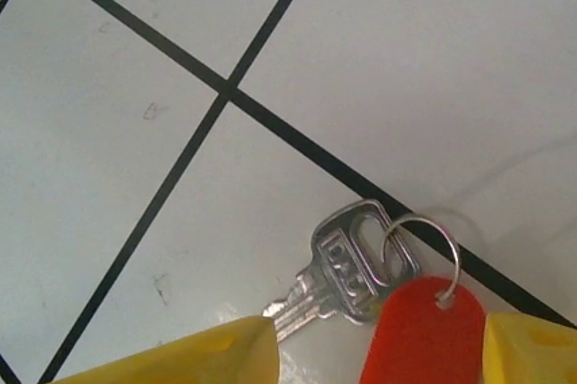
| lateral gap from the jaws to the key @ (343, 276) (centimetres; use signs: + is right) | -0.8 |
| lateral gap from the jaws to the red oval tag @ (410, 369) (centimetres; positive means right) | +0.6 |
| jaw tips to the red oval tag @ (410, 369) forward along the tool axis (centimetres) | 0.7 |
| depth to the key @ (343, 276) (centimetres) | 11.7 |
